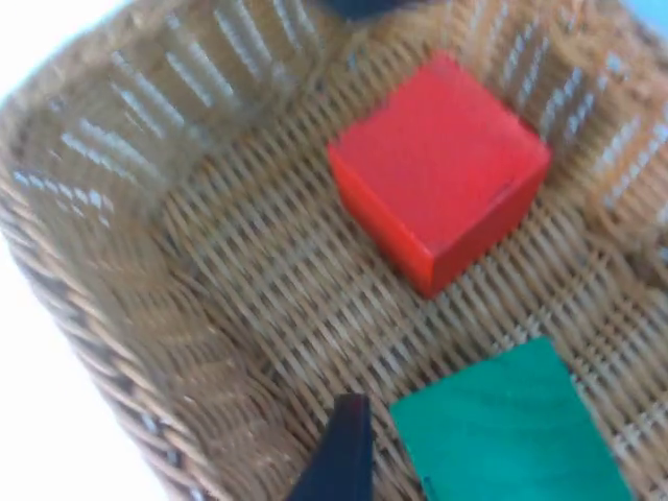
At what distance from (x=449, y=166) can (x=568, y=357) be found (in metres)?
0.084

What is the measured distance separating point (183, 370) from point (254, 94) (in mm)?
115

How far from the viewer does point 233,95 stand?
0.829 ft

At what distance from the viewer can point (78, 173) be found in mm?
228

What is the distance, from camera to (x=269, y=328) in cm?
23.9

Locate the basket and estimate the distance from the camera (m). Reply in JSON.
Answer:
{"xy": [125, 261], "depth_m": 0.228}

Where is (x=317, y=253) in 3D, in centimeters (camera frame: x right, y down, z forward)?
(-0.8, -0.3, 24.8)

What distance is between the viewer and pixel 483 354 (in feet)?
0.752

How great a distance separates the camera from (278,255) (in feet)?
0.808

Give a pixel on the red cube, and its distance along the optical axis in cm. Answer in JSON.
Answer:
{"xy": [438, 167], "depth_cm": 19.3}

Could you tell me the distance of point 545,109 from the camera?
22.8cm

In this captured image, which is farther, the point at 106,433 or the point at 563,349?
the point at 106,433

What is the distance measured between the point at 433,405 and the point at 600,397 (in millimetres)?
76

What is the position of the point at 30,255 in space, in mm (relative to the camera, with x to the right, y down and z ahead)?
(-94, -2, 197)

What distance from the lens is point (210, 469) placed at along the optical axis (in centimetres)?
18.0

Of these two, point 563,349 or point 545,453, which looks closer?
point 545,453

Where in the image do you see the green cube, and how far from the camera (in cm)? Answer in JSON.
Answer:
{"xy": [511, 428], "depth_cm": 17.3}

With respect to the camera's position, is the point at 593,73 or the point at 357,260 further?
the point at 357,260

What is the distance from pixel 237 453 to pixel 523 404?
0.281 feet

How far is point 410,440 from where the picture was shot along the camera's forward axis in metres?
0.176
